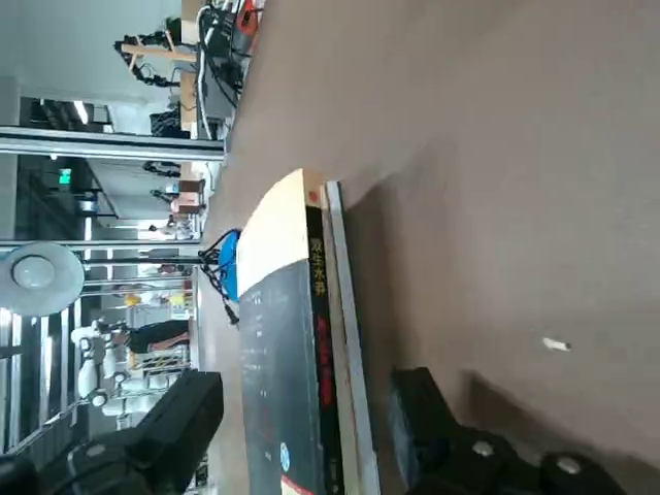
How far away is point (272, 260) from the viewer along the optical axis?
0.238m

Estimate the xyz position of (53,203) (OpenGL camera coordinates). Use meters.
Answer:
(-3.879, 0.667, -5.474)

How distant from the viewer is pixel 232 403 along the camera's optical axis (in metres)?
0.907

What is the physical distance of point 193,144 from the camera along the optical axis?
88.7 centimetres

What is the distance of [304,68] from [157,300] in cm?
500.1

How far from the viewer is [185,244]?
7.382 feet

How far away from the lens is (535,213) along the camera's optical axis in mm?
128

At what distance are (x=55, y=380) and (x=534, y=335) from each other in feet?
16.287

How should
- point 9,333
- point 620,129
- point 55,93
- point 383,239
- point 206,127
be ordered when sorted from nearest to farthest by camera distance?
point 620,129 < point 383,239 < point 206,127 < point 9,333 < point 55,93

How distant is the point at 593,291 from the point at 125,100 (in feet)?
20.453

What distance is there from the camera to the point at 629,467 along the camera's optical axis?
0.103 m

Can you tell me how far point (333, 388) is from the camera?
0.620ft

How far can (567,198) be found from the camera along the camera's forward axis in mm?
117

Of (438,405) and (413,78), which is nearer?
(438,405)

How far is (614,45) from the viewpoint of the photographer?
104 mm

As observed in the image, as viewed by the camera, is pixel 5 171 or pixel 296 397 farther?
pixel 5 171

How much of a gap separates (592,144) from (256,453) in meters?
0.264

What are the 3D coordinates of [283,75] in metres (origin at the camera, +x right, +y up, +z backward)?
(-0.054, 0.190, -0.428)

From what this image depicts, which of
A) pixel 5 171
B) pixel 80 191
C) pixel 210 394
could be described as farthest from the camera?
pixel 80 191

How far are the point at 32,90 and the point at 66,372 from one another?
3.443m

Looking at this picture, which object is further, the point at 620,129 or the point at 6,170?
the point at 6,170

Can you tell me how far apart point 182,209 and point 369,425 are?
1953 millimetres

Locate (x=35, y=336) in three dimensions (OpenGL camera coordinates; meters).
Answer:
(-2.996, -0.856, -3.977)
